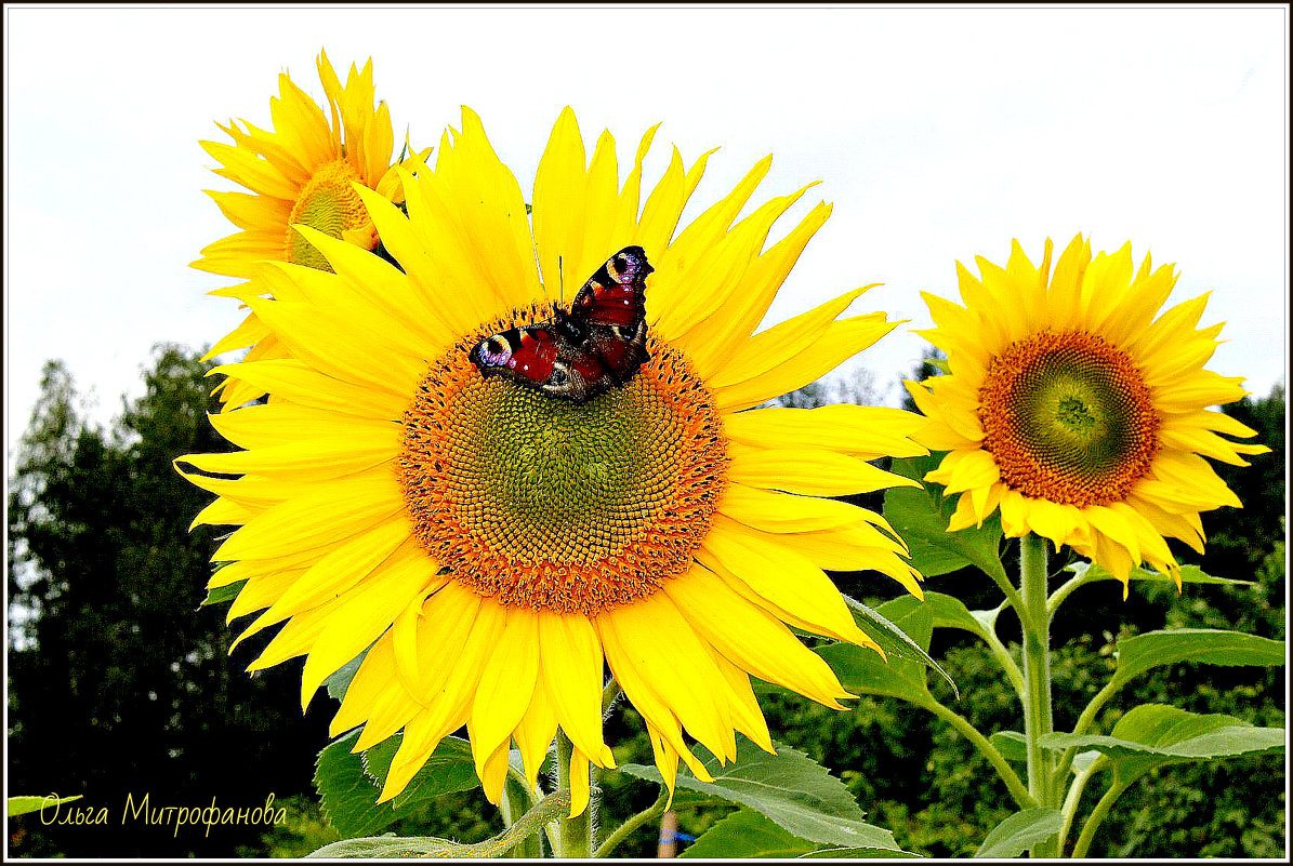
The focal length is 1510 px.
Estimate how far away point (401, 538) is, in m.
0.350
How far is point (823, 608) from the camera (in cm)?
32.8
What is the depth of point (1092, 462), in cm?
58.2
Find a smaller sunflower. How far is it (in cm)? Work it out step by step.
Pixel: (1080, 405)
Edge pixels: (959, 277), (1201, 528)
Size in pixels = sqrt((1201 - 959)**2 + (528 - 277)**2) = 349 px
Physical size ~ 13.4 cm
Distance from the camera = focal length * physical size / size in pixels = 1510 * 13.4 / 349 = 58.0 cm
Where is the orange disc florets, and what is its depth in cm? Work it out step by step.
Pixel: (562, 480)
Edge pixels: (398, 469), (722, 484)
Size in pixels = sqrt((722 - 398)**2 + (484 - 469)**2) = 324 px
Physical size ~ 7.6 cm
Distance from the camera = focal length * physical size / size in pixels = 1510 * 7.6 / 324 = 35.4 cm
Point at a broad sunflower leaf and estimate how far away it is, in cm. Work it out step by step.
Pixel: (783, 795)
Edge pixels: (623, 764), (893, 834)
Size in pixels = sqrt((893 - 623)**2 + (834 - 764)**2) = 279 px
Physical size ~ 6.8 cm
Distance from the camera = focal length * physical size / size in pixels = 1510 * 6.8 / 279 = 36.8 cm
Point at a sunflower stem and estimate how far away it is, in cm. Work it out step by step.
Pixel: (1037, 674)
Edge pixels: (1029, 534), (1042, 854)
Size in pixels = sqrt((1042 - 1029)**2 + (854 - 534)**2) = 320 px
Physical size ~ 12.3 cm
Distance from the camera = focal length * physical size / size in pixels = 1510 * 12.3 / 320 = 58.0 cm
